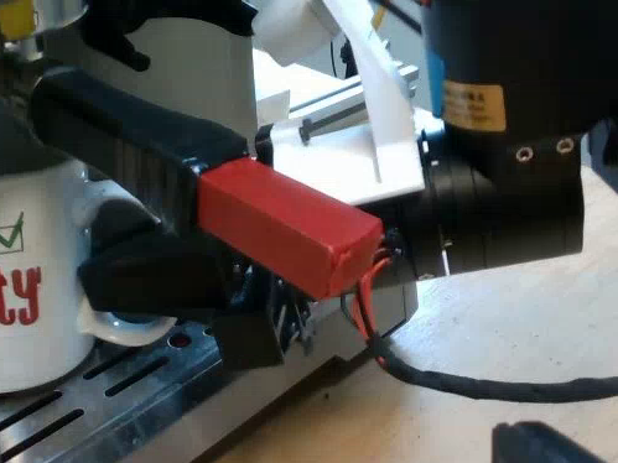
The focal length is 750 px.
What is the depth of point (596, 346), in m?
0.451
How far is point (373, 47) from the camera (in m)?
0.255
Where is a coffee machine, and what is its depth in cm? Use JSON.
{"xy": [185, 74], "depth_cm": 39.2}
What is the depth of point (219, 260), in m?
0.272
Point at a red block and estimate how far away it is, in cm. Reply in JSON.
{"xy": [290, 229], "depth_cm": 17.9}
